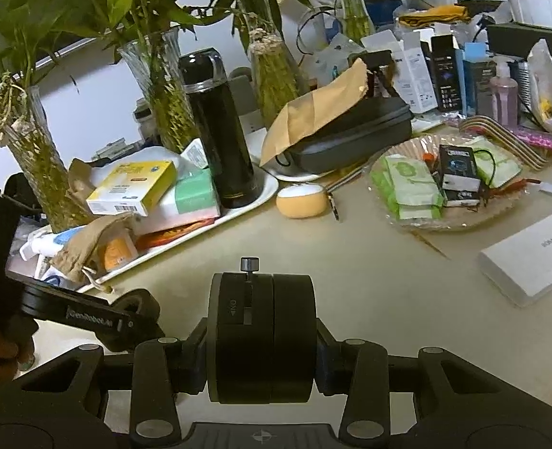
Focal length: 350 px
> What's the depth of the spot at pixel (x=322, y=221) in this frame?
47.0 centimeters, roughly.
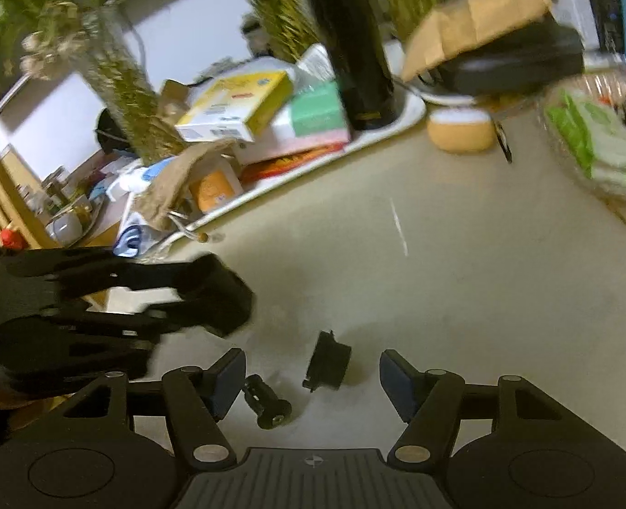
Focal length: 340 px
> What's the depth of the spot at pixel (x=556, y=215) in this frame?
23.0 centimeters, roughly.
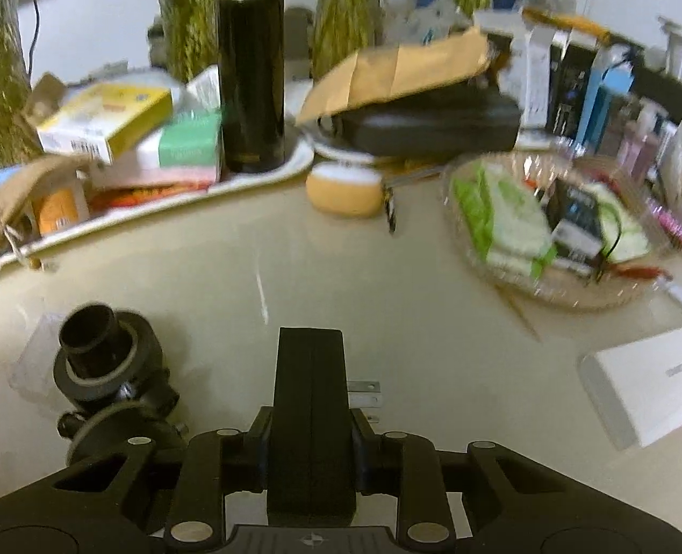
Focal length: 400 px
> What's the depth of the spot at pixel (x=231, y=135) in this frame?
37.8 centimeters, roughly.
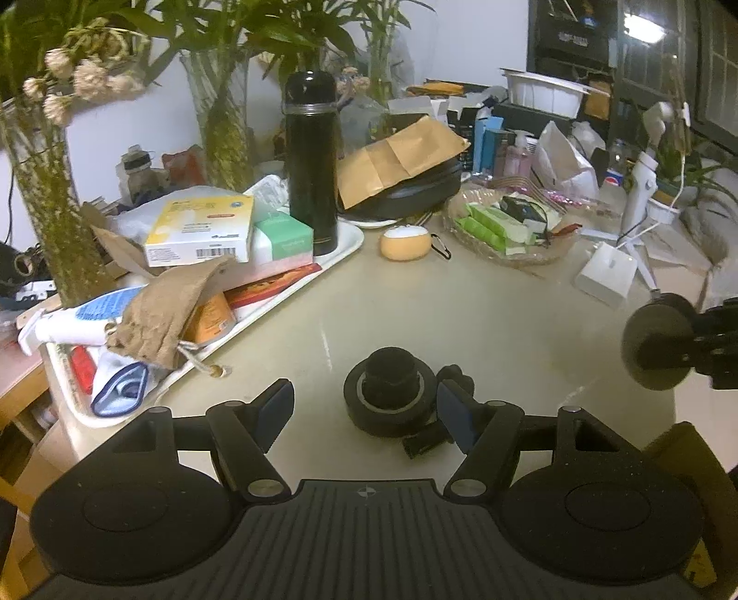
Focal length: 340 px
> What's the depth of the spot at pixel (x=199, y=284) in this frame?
26.8 centimeters, roughly.
